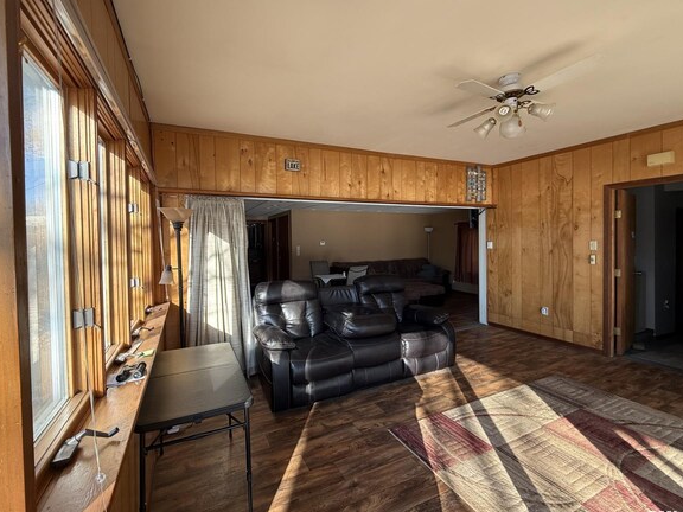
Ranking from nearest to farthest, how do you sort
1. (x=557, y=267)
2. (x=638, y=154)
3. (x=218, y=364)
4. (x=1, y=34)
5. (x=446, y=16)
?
1. (x=1, y=34)
2. (x=446, y=16)
3. (x=218, y=364)
4. (x=638, y=154)
5. (x=557, y=267)

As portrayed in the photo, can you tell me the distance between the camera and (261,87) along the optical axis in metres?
2.33

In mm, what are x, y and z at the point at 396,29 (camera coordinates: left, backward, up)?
(-304, -1721, 1277)

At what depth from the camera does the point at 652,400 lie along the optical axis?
2.96m

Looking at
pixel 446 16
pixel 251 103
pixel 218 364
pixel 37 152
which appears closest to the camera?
pixel 37 152

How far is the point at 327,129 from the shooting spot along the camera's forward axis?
3.28 metres

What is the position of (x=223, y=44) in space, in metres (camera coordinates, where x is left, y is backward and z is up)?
(0.72, -1.80, 1.28)

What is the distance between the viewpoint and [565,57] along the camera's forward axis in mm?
2078

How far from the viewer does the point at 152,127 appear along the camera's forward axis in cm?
303

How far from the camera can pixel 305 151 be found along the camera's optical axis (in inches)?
147

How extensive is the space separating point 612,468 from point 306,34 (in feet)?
10.7

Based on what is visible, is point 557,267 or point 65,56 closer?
point 65,56

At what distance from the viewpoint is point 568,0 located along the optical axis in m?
1.56

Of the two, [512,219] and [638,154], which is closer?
[638,154]

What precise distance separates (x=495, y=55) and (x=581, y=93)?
1.13 m

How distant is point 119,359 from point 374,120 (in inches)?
111

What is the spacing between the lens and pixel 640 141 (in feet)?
12.0

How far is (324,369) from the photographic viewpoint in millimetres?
2878

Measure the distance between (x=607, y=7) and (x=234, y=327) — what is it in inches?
148

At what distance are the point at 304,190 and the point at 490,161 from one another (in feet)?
10.1

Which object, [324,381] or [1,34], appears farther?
[324,381]

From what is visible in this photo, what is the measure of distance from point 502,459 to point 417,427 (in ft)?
1.94

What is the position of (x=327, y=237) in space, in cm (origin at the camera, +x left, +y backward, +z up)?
(39, -821, 50)
